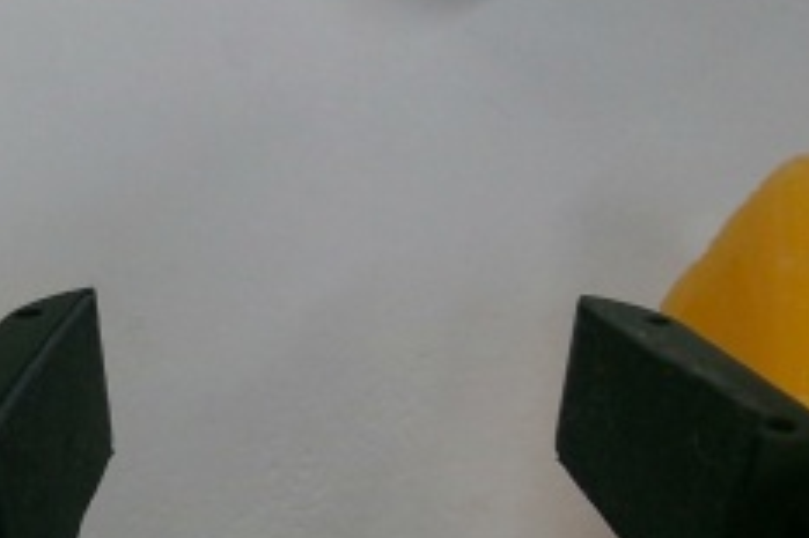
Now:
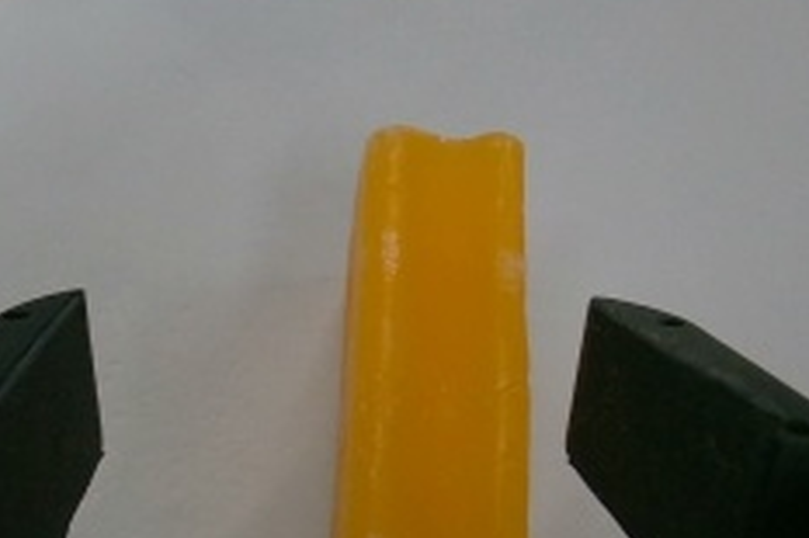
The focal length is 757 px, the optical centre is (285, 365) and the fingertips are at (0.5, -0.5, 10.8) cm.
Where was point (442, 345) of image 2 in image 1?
out of view
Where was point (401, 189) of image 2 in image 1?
out of view
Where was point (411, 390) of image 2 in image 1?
out of view
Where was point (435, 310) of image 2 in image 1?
out of view
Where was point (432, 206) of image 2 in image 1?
out of view
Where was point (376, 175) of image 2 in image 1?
[800, 193]
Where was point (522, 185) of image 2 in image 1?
out of view
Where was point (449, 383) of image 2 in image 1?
out of view
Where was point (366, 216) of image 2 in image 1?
[787, 231]
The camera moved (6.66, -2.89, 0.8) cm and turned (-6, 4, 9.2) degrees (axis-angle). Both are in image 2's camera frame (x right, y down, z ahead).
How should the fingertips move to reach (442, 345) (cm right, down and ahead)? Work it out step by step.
Same point in image 1: out of view, so can't triangulate
Depth by eye ~ 13.0 cm
Right of the camera = (x - centre x) * depth / focal length = (442 - 285) * 13.0 / 757 = 2.7 cm
Down from the camera = (y - centre y) * depth / focal length = (345 - 365) * 13.0 / 757 = -0.3 cm
From the fingertips = (right, down, depth) - fingertips = (2.7, -0.3, 13.0) - (0.5, -0.5, 10.8) = (2.2, 0.2, 2.2) cm
If I closed now, would that point be between the fingertips? no
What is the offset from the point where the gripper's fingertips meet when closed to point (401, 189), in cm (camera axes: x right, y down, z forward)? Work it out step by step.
Same point in image 1: out of view, so can't triangulate
Depth by eye ~ 13.9 cm
Right of the camera = (x - centre x) * depth / focal length = (401 - 285) * 13.9 / 757 = 2.1 cm
Down from the camera = (y - centre y) * depth / focal length = (189 - 365) * 13.9 / 757 = -3.2 cm
From the fingertips = (right, down, depth) - fingertips = (2.1, -3.2, 13.9) - (0.5, -0.5, 10.8) = (1.6, -2.7, 3.1) cm
If I closed now, would that point be between the fingertips? no
